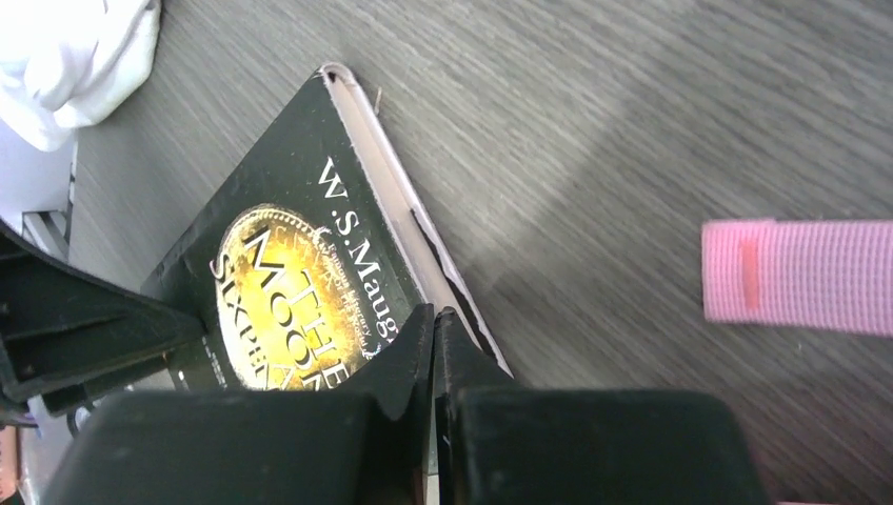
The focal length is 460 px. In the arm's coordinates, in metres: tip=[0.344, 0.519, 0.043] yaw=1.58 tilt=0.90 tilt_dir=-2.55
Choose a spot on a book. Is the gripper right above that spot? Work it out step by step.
Book: pixel (305, 262)
Spot straight below the gripper: (468, 298)
Offset right in the image ≈ -0.070 m
Offset up in the image ≈ 0.010 m
Image right, in the arm's axes = (cos(yaw), sin(yaw)) = (cos(1.58), sin(1.58)) = (-0.009, 1.000)
Image up, in the arm's axes = (-sin(yaw), cos(yaw)) = (-1.000, -0.009)
Move = offset right × image right + offset up × image up = -0.070 × (-0.009, 1.000) + 0.010 × (-1.000, -0.009) = (-0.009, -0.070) m
New position = tip + move = (0.344, 0.519) + (-0.009, -0.070) = (0.335, 0.449) m
Distance to move = √((-0.009)² + (-0.070)²) = 0.071 m
Lined up (within 0.02 m)? 0.071 ≥ 0.02, so no
